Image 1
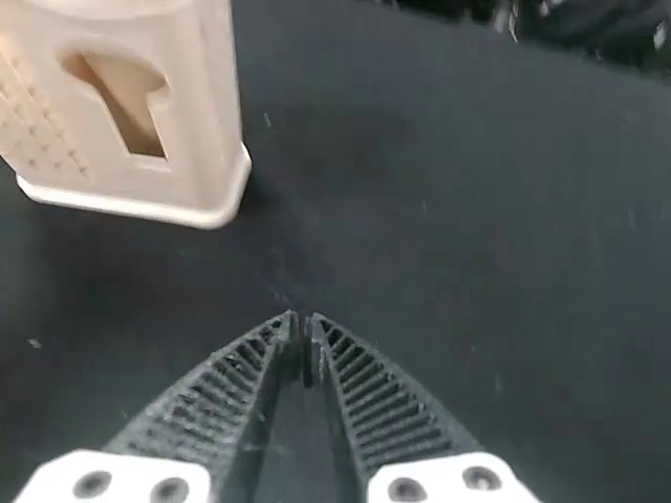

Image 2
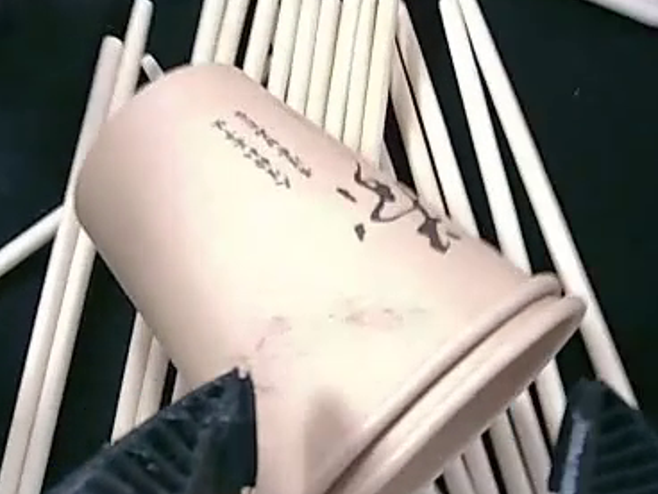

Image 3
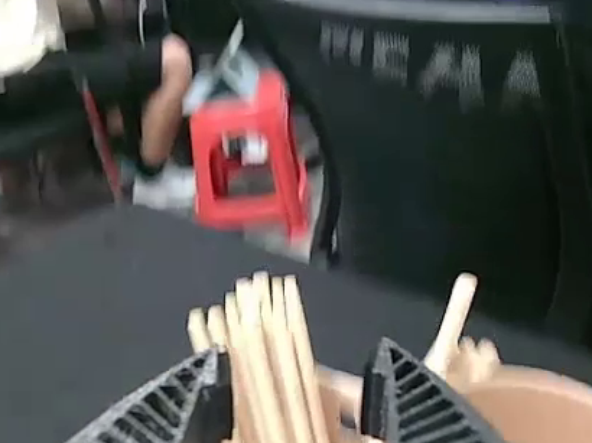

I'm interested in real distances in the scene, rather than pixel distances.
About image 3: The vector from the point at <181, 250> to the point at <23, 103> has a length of 122.5 cm.
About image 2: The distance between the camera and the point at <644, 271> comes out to 20.5 cm.
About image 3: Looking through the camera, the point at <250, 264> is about 52.3 cm away.
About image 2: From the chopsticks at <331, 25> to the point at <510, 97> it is 5.2 cm.
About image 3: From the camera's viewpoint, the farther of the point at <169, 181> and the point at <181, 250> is the point at <169, 181>.
